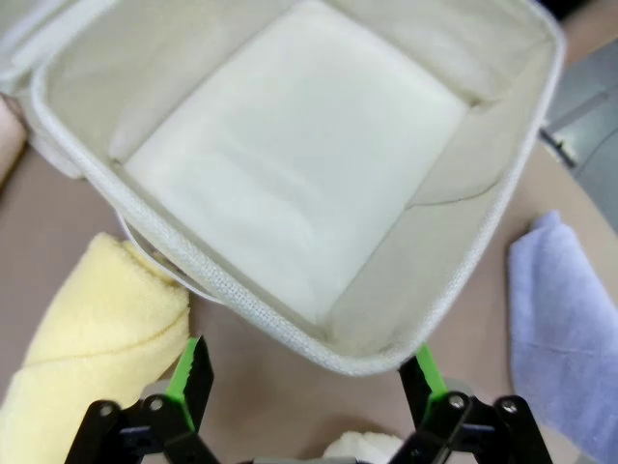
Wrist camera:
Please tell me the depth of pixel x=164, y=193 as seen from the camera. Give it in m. 0.247
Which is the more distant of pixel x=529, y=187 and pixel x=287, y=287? pixel x=529, y=187
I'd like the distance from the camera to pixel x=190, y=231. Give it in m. 0.246
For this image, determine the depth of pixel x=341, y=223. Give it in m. 0.263
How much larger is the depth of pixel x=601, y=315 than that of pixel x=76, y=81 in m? 0.047
